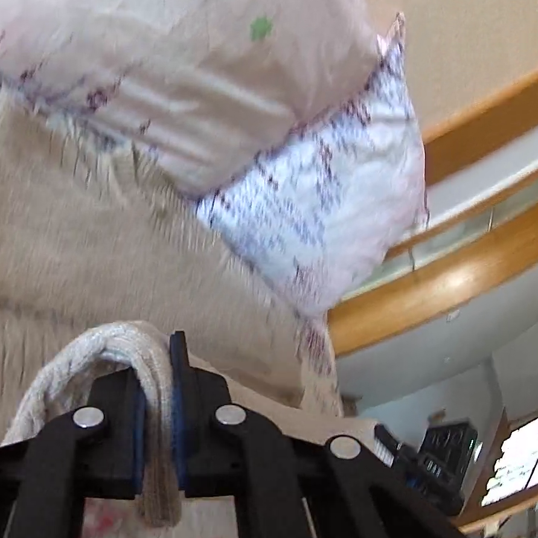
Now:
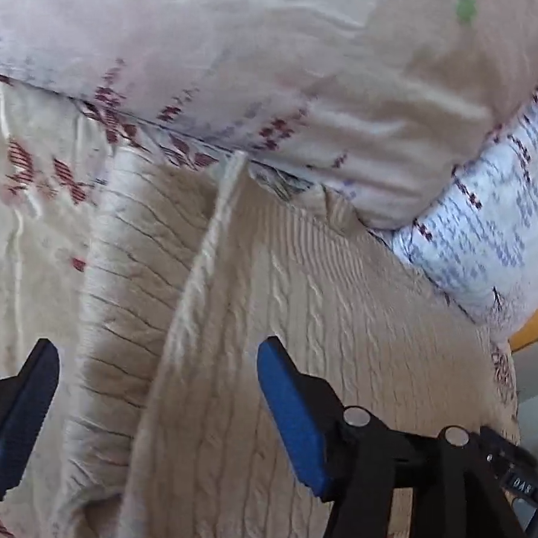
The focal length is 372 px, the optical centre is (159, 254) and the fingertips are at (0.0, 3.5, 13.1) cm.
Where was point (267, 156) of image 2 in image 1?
[91, 117]
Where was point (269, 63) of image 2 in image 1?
[97, 48]
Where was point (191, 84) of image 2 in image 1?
[44, 57]
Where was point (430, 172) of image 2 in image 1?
[220, 147]
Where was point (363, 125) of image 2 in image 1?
[163, 101]
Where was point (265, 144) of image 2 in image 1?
[89, 107]
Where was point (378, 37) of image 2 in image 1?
[178, 39]
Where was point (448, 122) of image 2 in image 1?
[240, 109]
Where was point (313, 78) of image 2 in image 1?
[126, 62]
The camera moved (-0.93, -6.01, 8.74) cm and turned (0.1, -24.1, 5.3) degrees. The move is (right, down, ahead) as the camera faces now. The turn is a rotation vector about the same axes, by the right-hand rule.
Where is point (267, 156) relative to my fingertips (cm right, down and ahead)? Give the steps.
Same point in image 1: (91, 117)
Lens distortion: too large to triangulate
Depth: about 23.8 cm
Right of the camera: about 7.3 cm
Down from the camera: about -6.6 cm
From the fingertips = (right, down, depth) - fingertips = (7.3, -6.6, 23.8) - (0.0, 3.5, 13.1) = (7.3, -10.1, 10.7) cm
Between the fingers? no
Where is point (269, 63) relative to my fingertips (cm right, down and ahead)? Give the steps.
Same point in image 1: (97, 48)
Lens distortion: too large to triangulate
Depth: about 16.1 cm
Right of the camera: about 5.5 cm
Down from the camera: about -9.5 cm
From the fingertips = (right, down, depth) - fingertips = (5.5, -9.5, 16.1) - (0.0, 3.5, 13.1) = (5.5, -13.0, 3.0) cm
Between the fingers? no
